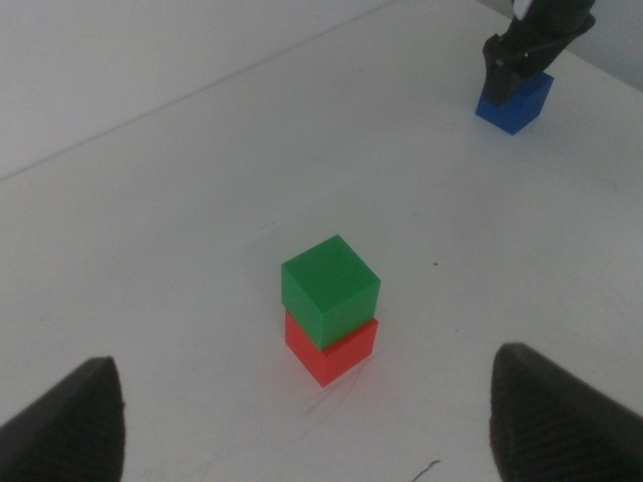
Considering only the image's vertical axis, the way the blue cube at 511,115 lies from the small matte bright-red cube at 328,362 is up.
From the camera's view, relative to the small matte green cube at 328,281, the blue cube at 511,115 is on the right.
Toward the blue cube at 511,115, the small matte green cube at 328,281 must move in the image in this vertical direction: up.
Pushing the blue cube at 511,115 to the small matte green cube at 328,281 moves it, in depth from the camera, closer
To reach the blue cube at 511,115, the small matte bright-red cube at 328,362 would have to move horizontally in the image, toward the right.
